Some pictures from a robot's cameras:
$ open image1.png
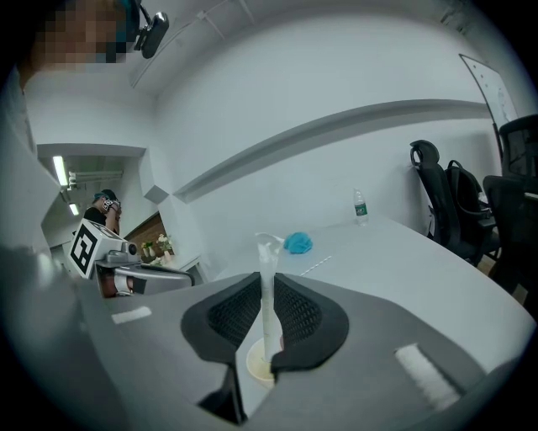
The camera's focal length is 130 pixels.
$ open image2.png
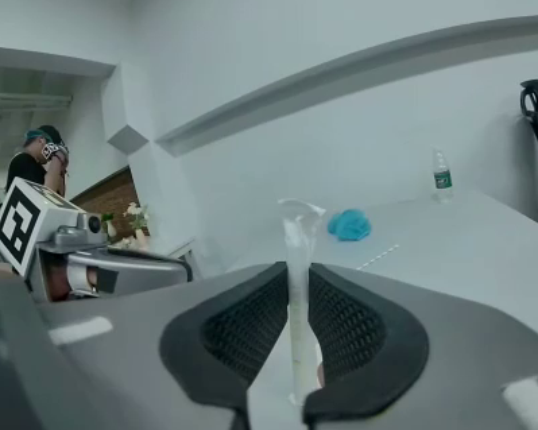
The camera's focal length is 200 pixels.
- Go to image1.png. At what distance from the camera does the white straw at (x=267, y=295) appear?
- 10.5 cm.
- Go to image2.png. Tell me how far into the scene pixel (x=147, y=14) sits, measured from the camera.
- 104.9 cm.
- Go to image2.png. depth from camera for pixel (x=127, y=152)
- 151.2 cm.
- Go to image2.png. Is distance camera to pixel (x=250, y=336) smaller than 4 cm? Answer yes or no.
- No.
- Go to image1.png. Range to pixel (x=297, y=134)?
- 88.9 cm.
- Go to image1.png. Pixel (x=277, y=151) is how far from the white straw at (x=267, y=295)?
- 104.5 cm.
